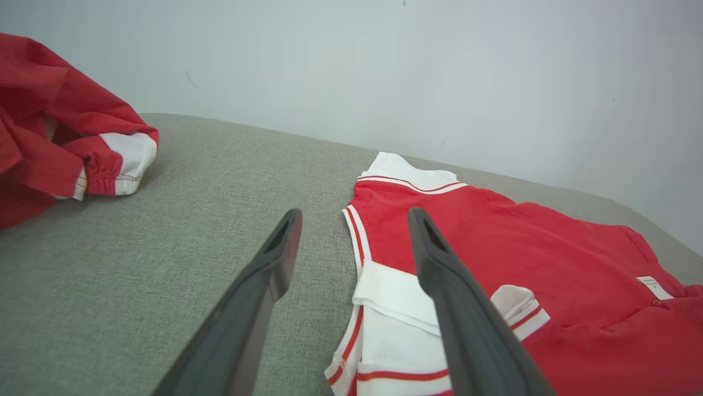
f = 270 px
- distance camera the spot at column 62, row 84
I need it in centimeters.
- About 18.4 centimeters.
- distance camera the spot at column 246, row 203
I need it in centimeters.
- About 24.7 centimeters.
- distance camera the spot at column 311, row 159
I need it in centimeters.
- About 35.0 centimeters.
